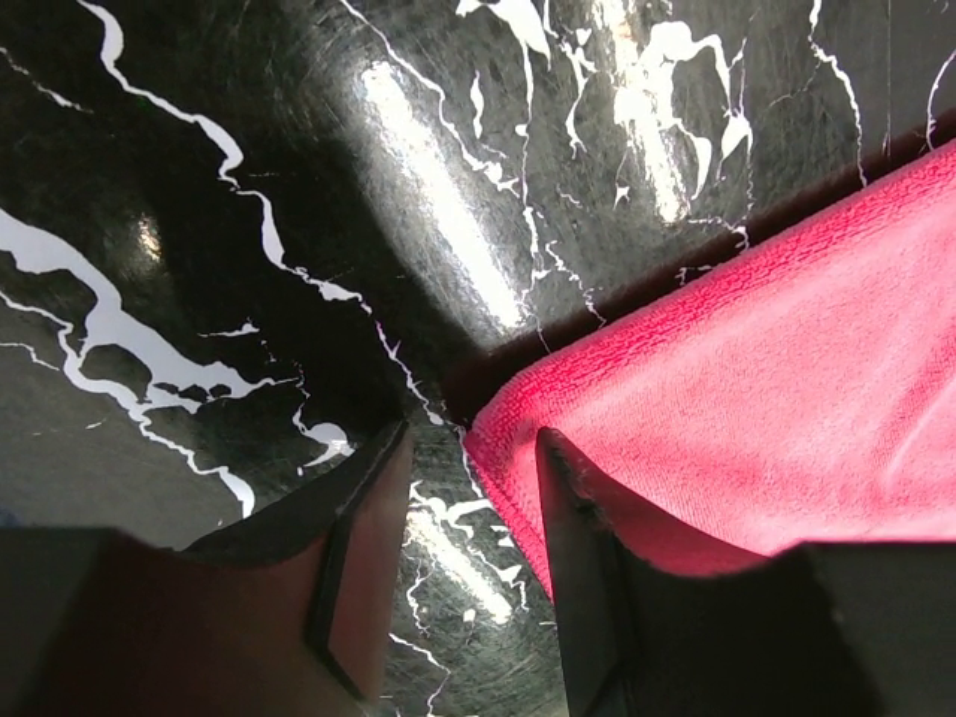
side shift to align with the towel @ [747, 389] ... Right 82 millimetres.
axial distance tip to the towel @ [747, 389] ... 26 millimetres.
